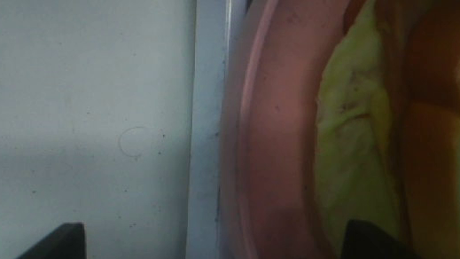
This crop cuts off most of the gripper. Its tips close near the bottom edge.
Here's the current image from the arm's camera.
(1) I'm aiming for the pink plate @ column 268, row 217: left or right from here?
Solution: Relative to the end effector, the pink plate @ column 268, row 217 falls on the right.
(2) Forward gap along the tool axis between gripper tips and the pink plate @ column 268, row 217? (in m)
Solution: Only counting the approach direction, the pink plate @ column 268, row 217 is forward of the fingertip plane by 0.037 m.
